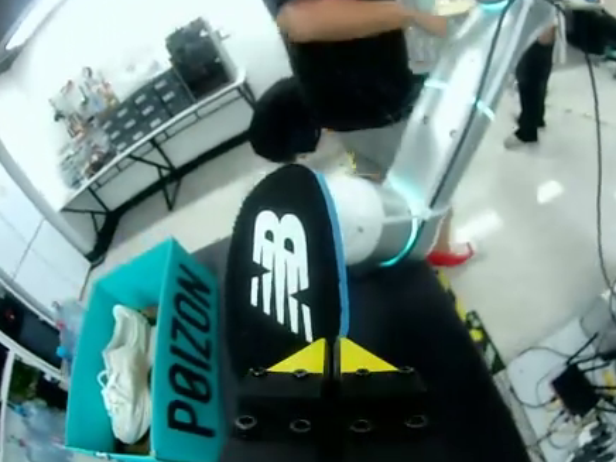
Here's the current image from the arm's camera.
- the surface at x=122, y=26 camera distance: 1785 millimeters.
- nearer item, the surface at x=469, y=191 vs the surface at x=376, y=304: The surface at x=376, y=304.
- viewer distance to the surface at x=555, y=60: 2017 millimeters.
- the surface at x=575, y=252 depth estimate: 987 millimeters.
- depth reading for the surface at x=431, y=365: 368 millimeters.
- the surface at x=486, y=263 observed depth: 1188 millimeters.
